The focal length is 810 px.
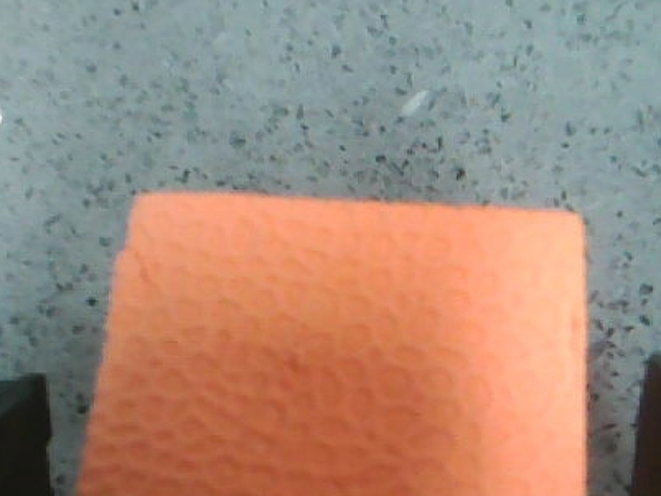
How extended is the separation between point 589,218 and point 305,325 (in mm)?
86

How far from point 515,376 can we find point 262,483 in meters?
0.03

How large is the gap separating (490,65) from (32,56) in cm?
10.9

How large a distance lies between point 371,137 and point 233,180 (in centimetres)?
3.2

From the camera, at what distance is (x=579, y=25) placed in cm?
17.7

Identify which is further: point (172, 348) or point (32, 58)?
point (32, 58)

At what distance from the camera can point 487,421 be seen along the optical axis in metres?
0.09

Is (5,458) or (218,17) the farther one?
(218,17)

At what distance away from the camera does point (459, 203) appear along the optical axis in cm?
16.8

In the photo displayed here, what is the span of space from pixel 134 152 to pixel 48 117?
24mm

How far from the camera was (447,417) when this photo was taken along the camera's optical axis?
3.65 inches

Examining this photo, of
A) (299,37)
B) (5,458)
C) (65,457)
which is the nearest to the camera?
(5,458)

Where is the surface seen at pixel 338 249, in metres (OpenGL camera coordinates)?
(0.001, 0.000, -0.101)

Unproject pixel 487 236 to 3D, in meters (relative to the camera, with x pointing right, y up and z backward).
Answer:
(0.019, 0.001, -0.099)

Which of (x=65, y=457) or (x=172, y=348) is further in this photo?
(x=65, y=457)

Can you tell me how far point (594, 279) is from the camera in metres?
0.16

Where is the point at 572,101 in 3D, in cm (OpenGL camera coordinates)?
(5.1, 3.1, -17.1)

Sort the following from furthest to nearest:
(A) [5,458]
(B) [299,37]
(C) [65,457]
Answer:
(B) [299,37], (C) [65,457], (A) [5,458]

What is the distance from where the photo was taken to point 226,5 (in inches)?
7.59

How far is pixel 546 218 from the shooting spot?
0.10 m

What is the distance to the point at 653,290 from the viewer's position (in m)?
0.16

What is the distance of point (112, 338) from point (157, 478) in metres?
0.02

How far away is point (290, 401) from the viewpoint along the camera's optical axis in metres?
0.10
